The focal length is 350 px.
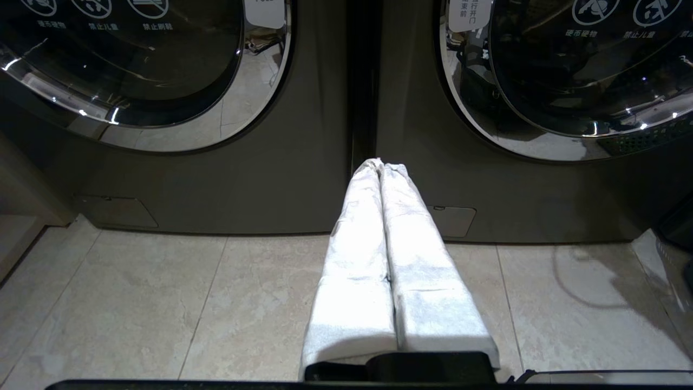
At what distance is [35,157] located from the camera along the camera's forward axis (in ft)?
2.405

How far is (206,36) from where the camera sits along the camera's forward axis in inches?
20.23

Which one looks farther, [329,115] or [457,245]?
[457,245]

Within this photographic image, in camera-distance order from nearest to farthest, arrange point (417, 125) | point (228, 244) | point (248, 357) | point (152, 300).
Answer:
point (417, 125) < point (248, 357) < point (152, 300) < point (228, 244)

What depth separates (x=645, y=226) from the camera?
80.1cm

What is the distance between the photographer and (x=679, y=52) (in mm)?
487

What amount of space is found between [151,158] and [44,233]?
21.61 inches

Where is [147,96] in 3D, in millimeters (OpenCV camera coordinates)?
(-337, -174, 603)

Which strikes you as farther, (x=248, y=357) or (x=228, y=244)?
(x=228, y=244)

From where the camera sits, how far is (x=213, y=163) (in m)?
0.707

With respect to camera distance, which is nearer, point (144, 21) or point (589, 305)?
point (144, 21)

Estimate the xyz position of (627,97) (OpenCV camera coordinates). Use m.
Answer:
(0.446, -0.157, 0.546)

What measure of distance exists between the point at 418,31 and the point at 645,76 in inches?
13.80

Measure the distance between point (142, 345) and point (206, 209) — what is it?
1.058 ft

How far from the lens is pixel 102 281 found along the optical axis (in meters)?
0.867

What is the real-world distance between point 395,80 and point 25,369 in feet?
3.133

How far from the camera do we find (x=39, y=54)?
0.550 metres

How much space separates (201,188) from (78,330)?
0.432 metres

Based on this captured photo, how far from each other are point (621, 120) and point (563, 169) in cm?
12.2

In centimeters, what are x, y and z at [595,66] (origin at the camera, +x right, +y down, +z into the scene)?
(37.0, -19.3, 51.0)

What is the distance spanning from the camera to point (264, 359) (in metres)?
0.726

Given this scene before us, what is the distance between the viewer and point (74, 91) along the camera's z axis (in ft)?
1.938

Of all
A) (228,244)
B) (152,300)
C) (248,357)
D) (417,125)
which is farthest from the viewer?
(228,244)
